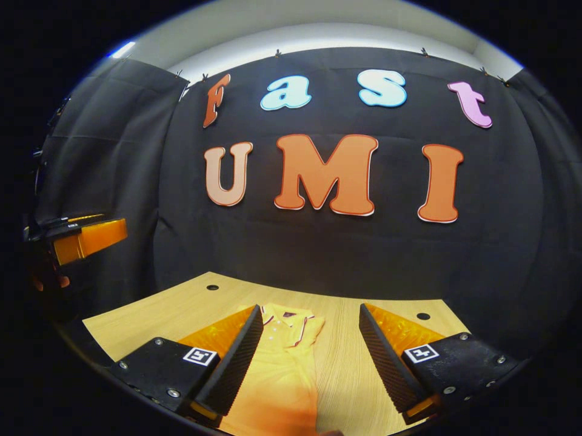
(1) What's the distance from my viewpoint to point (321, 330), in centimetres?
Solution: The camera is 48.1 cm from point (321, 330).
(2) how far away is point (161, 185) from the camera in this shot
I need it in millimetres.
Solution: It's about 872 mm away.
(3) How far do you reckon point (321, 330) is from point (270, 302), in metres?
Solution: About 0.252 m apart.
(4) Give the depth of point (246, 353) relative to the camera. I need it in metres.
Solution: 0.090 m or so.
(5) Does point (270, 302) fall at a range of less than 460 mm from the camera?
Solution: No
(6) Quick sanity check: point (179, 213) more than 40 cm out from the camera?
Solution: Yes
